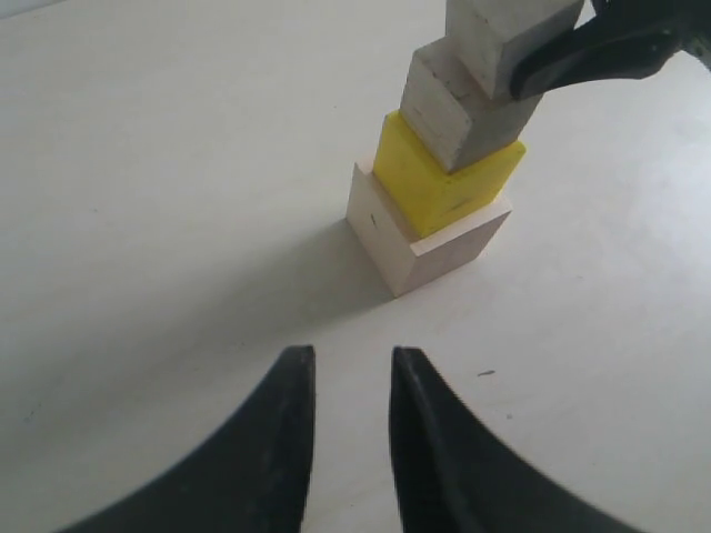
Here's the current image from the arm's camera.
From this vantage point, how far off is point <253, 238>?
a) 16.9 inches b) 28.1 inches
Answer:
a
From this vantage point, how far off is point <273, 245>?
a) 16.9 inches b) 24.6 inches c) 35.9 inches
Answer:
a
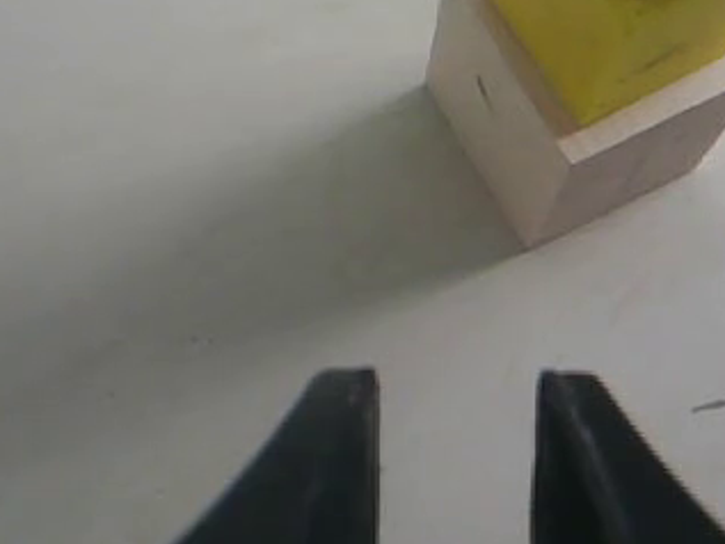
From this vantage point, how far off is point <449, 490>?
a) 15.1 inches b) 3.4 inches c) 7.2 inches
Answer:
a
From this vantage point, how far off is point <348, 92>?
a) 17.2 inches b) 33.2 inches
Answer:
a
